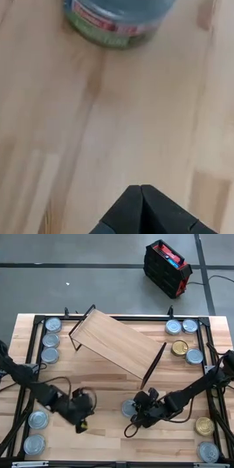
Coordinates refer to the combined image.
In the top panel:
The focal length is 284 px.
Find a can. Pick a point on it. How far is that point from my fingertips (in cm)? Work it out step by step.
Where the fingertips would meet: pixel (143, 199), depth ≈ 11.0 cm
Can: pixel (120, 11), depth ≈ 19.1 cm
Ahead = object depth - fingertip depth = 19.1 - 11.0 = 8.1 cm
Right of the fingertips ≈ -0.8 cm
Down from the fingertips ≈ -11.3 cm
Straight-line distance = sqrt(ahead^2 + right^2 + down^2) = sqrt(8.1^2 + (-0.8)^2 + (-11.3)^2) = 13.9 cm
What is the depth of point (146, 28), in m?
0.203
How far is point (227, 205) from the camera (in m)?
0.208
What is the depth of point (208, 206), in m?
0.204
